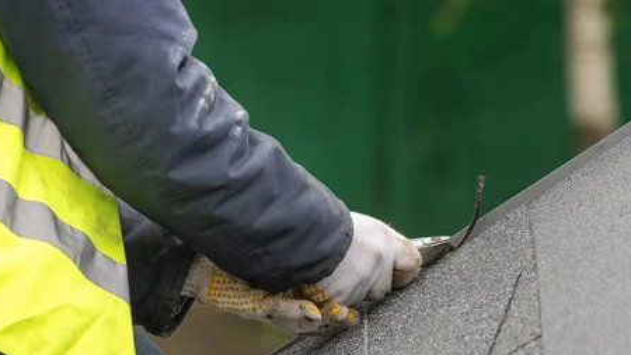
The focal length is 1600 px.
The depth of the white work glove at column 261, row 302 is 1.71 m.
